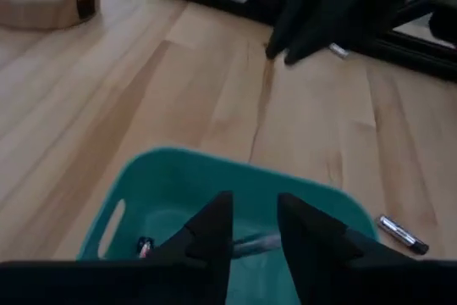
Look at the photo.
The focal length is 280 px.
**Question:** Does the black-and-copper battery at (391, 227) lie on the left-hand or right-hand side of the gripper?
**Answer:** right

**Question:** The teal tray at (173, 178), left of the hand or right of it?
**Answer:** left

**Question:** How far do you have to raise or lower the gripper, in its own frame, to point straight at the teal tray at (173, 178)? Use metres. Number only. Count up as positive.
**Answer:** -0.023

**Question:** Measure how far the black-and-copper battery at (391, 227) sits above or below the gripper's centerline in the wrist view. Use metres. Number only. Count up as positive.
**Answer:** -0.083

